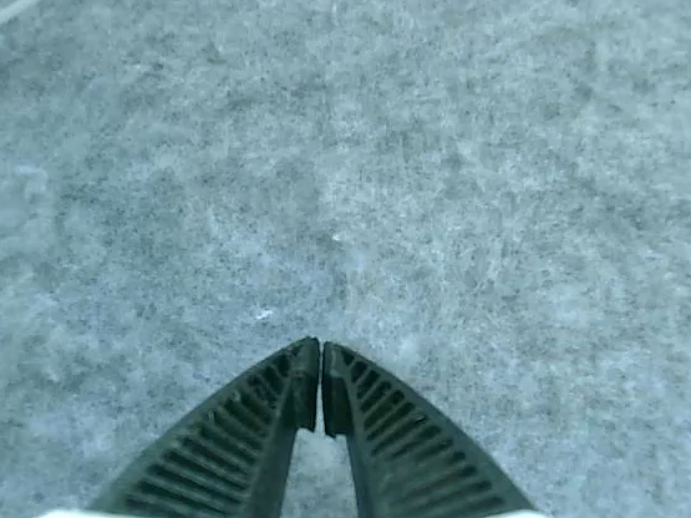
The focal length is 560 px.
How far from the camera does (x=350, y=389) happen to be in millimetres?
109

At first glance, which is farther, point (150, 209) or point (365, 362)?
point (150, 209)

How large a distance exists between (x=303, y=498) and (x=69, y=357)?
7.3cm

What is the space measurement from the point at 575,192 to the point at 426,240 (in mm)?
44

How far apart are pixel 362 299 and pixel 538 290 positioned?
1.85 inches

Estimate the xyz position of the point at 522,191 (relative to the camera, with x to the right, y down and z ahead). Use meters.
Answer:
(0.050, -0.019, 0.156)

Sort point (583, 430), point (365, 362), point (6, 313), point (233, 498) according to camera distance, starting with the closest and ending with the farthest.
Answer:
point (233, 498)
point (365, 362)
point (583, 430)
point (6, 313)

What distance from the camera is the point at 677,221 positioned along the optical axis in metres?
0.15

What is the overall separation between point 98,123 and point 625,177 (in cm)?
15.6

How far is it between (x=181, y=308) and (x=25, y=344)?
0.04m

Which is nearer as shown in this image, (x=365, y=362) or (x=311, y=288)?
(x=365, y=362)

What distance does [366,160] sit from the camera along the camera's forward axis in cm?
16.3

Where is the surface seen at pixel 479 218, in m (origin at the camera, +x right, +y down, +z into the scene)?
(0.038, -0.011, 0.155)

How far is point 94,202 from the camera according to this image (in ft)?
0.55

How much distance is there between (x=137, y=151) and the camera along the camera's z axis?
17.0 cm

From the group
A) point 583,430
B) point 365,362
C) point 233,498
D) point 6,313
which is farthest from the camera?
point 6,313

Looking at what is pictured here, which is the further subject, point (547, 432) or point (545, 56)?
point (545, 56)

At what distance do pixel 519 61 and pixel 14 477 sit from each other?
0.18 meters

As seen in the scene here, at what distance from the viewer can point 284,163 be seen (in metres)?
0.17

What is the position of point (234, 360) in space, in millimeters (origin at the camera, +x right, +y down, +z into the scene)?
(-29, 27, 150)

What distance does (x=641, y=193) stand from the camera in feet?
0.50

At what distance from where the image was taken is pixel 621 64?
16.4cm

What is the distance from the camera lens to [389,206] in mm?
158
